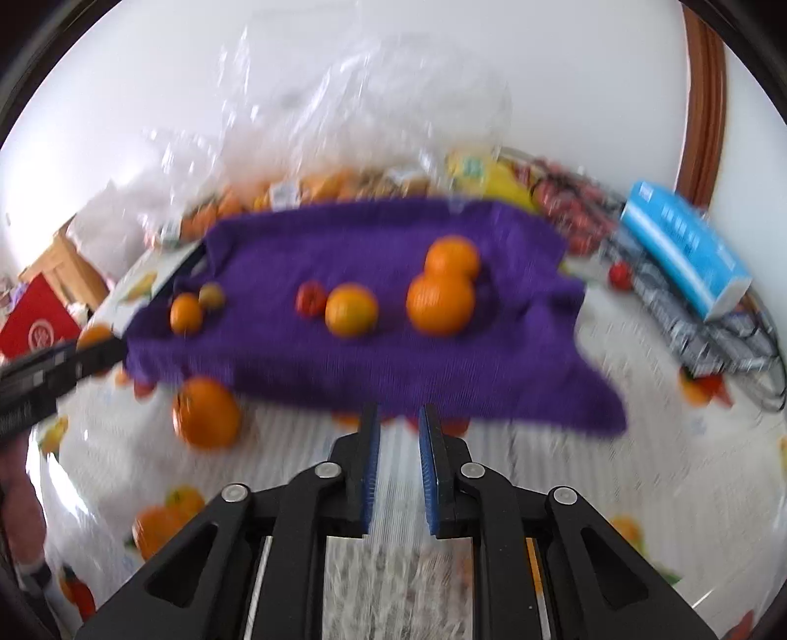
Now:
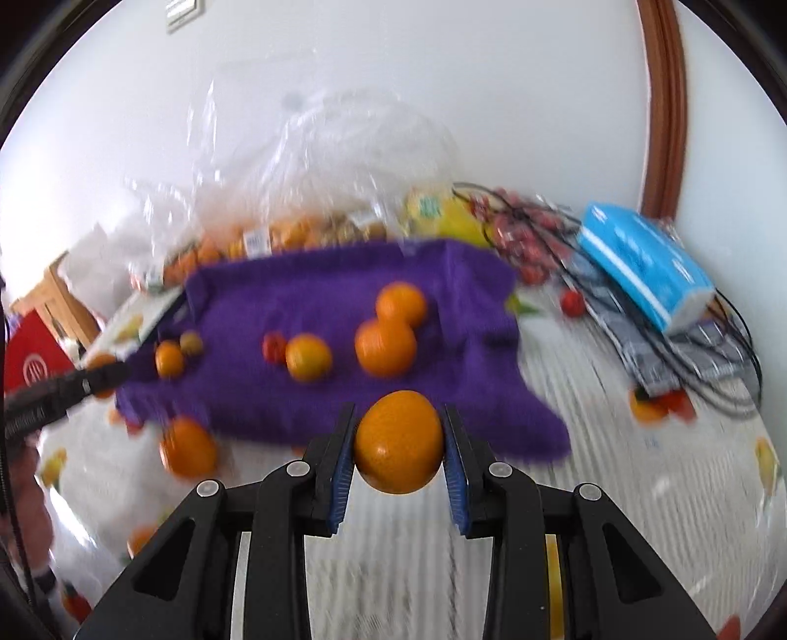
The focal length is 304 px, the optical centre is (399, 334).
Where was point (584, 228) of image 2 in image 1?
[630, 204]
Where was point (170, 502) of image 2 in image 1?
[182, 475]
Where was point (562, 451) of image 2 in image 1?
[621, 427]
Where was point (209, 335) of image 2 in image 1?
[231, 288]
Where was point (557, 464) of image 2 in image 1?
[617, 441]
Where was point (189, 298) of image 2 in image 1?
[208, 250]
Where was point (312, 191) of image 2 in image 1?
[348, 143]
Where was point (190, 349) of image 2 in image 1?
[210, 301]
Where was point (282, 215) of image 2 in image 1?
[314, 168]
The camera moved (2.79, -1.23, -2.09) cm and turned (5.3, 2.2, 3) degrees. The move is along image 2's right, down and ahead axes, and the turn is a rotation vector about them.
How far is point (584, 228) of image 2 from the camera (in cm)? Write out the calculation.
Match in image 1: (630, 204)
Lens distortion: too large to triangulate
Depth by eye ≈ 28.3 cm
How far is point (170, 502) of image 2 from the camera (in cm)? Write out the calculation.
Match in image 1: (182, 475)
Lens distortion: too large to triangulate
Depth by eye ≈ 14.7 cm
